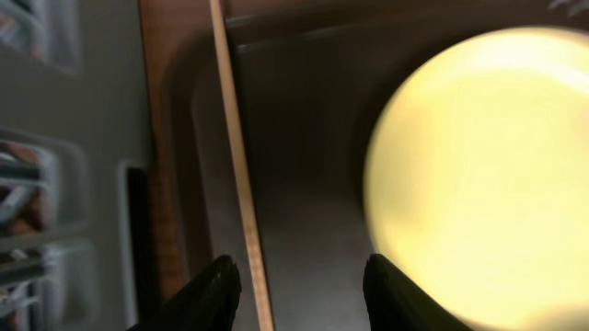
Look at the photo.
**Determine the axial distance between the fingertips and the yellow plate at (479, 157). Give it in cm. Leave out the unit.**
10.0

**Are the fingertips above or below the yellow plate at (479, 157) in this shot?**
below

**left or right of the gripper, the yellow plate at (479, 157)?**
right

